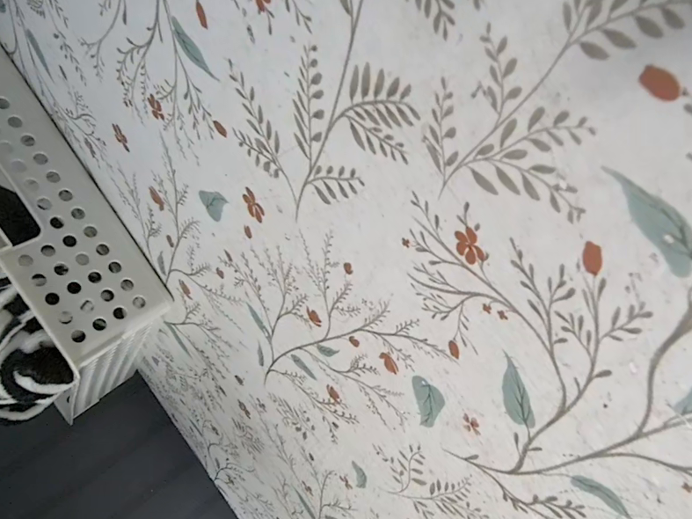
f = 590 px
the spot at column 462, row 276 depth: 21.4cm.
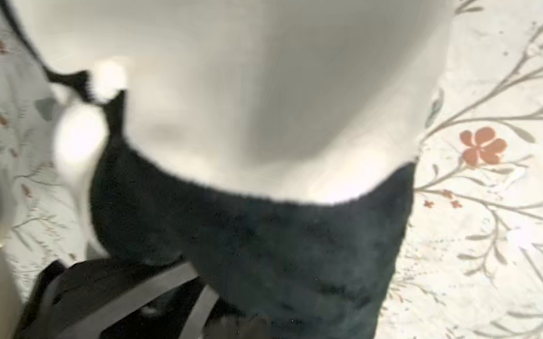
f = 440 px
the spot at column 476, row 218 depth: 18.7cm.
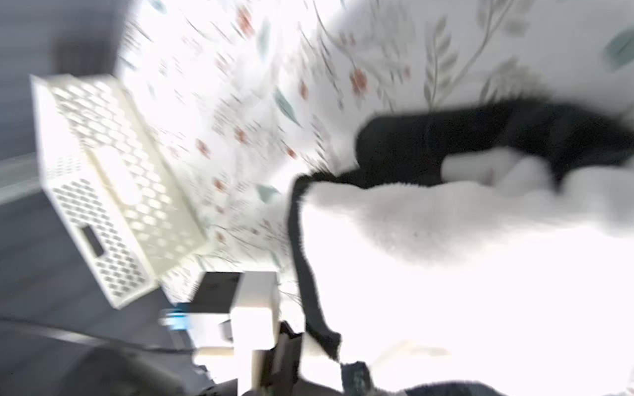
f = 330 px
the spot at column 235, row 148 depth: 33.7cm.
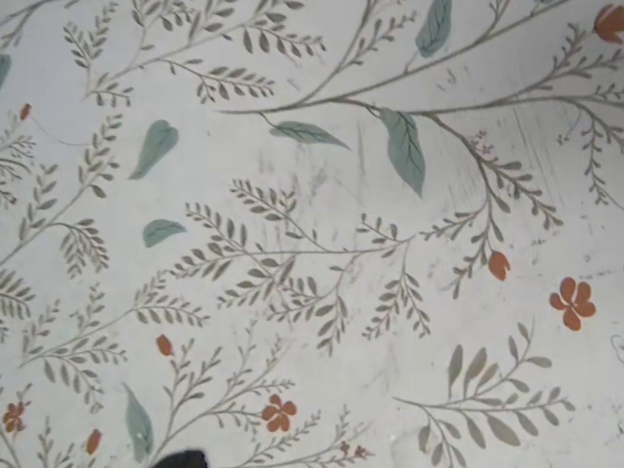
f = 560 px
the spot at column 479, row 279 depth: 22.0cm.
